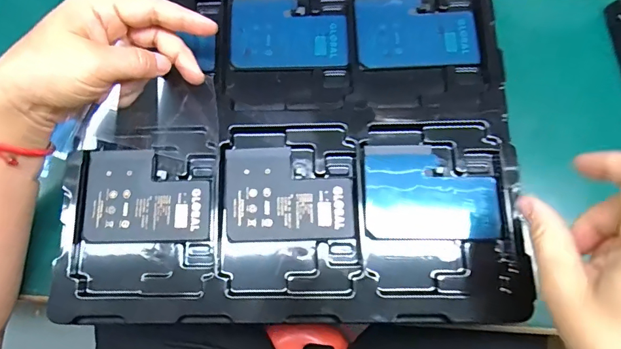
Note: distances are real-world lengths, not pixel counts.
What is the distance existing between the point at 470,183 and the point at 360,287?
109 mm

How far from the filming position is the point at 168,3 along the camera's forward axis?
277 millimetres

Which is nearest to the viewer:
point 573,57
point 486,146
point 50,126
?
point 50,126

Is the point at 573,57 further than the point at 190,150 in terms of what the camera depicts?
Yes

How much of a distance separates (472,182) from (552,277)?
95mm

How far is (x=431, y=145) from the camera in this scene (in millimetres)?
325

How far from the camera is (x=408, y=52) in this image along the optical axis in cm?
33.8

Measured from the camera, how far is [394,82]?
1.096 ft

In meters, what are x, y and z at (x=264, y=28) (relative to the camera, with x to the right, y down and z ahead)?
(-0.036, -0.114, 0.339)

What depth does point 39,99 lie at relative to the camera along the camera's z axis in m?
0.256

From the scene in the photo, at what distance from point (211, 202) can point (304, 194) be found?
67 millimetres

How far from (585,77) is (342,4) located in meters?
0.228

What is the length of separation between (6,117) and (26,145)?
2.4 centimetres

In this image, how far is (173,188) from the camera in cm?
31.2

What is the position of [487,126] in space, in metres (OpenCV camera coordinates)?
(0.125, -0.034, 0.323)

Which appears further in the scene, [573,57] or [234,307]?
[573,57]

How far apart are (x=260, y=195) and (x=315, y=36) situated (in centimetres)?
13.1

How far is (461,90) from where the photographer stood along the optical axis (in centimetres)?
33.1

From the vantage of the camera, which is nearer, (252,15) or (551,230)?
(551,230)

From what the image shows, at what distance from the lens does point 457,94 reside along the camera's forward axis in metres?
0.331

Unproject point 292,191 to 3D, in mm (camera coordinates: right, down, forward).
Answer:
(-14, 12, 314)

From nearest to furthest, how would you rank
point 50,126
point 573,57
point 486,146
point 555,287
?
point 555,287, point 50,126, point 486,146, point 573,57

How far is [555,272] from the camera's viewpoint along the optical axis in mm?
241
